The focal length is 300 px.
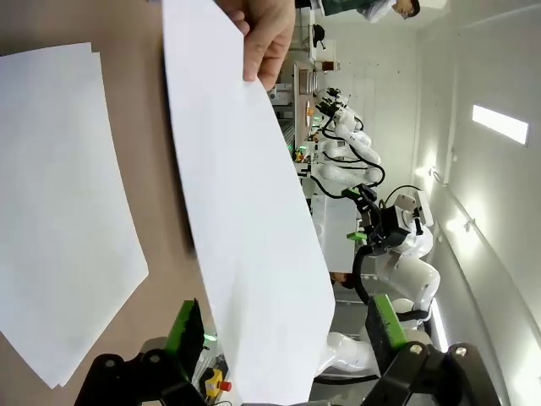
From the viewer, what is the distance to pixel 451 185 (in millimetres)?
3455

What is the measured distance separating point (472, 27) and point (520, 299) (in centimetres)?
286.7

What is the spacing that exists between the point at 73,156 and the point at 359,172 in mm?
2286

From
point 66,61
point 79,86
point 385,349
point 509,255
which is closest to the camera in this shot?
point 385,349

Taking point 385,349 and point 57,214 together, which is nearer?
point 385,349

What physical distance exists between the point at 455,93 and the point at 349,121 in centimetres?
221.7

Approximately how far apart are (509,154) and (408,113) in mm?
2897

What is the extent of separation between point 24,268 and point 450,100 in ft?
14.153

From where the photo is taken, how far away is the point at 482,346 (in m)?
2.323

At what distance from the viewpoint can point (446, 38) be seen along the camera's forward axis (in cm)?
315.3

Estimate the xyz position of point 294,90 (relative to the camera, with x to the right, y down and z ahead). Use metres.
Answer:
(0.129, -0.817, 1.858)

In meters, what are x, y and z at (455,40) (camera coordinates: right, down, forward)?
(2.300, -2.240, 2.937)

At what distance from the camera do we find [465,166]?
307.4 centimetres

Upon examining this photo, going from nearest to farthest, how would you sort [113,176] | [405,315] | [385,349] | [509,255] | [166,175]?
1. [385,349]
2. [113,176]
3. [166,175]
4. [405,315]
5. [509,255]

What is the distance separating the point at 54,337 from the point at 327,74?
5.354m

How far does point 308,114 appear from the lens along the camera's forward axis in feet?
7.900

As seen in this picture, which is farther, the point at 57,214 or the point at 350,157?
the point at 350,157

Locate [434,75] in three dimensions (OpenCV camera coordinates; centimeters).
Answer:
(241.7, -212.8, 384.2)

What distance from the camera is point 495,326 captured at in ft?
7.067

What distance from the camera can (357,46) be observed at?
4515 mm

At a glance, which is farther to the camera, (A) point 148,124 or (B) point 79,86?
(A) point 148,124

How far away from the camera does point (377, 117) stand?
4.907 metres

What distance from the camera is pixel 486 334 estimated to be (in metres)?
2.290
